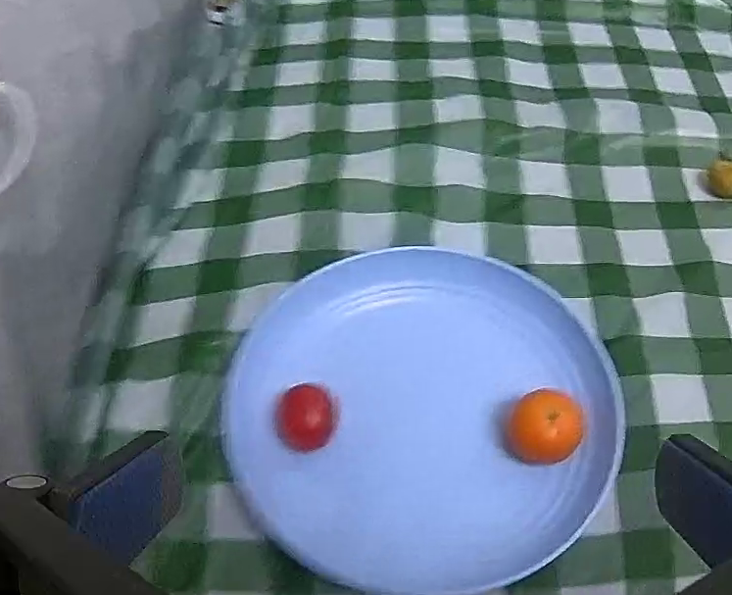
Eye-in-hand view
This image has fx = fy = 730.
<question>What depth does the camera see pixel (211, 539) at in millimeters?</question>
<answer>Its depth is about 337 millimeters.</answer>
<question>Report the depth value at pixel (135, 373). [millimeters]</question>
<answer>About 379 millimeters.</answer>
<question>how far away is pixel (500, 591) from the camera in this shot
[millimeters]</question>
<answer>Close to 321 millimeters.</answer>
